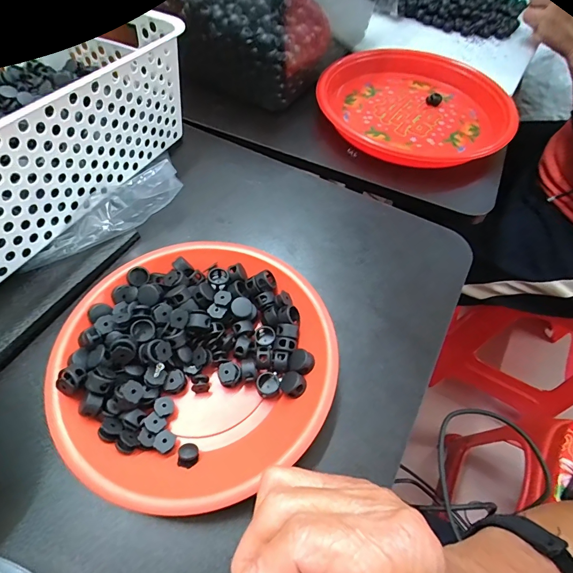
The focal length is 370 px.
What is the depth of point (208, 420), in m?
0.252
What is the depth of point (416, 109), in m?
0.430
